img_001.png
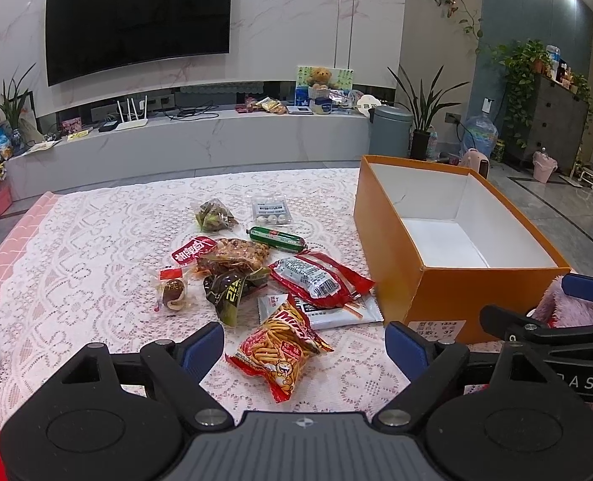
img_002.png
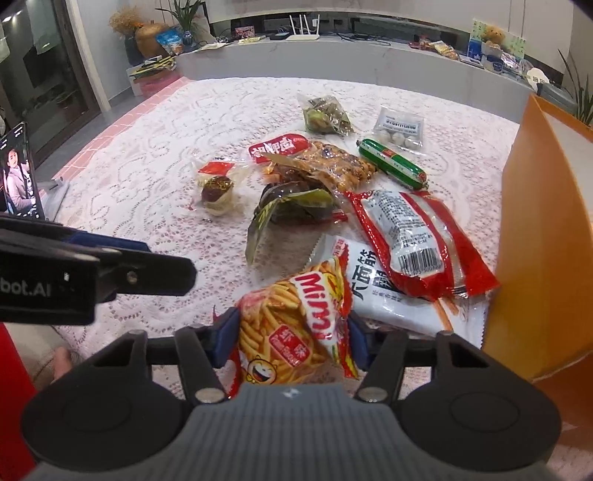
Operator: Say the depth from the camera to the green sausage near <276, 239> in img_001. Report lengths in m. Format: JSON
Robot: {"estimate_m": 0.449}
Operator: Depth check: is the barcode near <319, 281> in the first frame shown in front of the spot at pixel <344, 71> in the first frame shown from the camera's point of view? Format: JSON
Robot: {"estimate": true}
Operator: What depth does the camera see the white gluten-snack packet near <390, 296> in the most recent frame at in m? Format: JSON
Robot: {"estimate_m": 0.176}
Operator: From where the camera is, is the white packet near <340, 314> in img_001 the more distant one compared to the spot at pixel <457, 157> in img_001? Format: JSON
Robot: {"estimate": false}
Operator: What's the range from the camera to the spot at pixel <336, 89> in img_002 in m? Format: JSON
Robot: {"estimate_m": 0.440}
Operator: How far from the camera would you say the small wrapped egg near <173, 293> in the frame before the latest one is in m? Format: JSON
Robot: {"estimate_m": 0.330}
